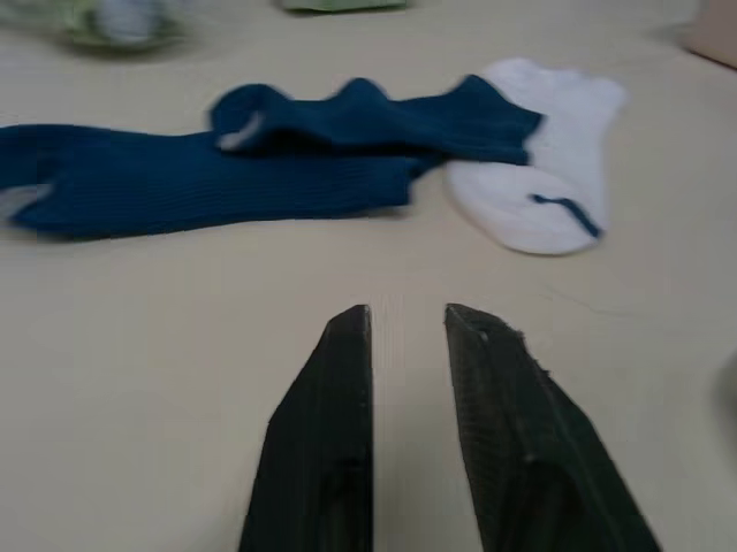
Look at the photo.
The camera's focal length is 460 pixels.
the point at [232, 97] camera depth: 23.4 cm
depth at the point at [228, 153]: 21.5 cm
viewer distance to the point at [299, 147]: 22.1 cm
the point at [244, 188] distance from lens: 19.9 cm
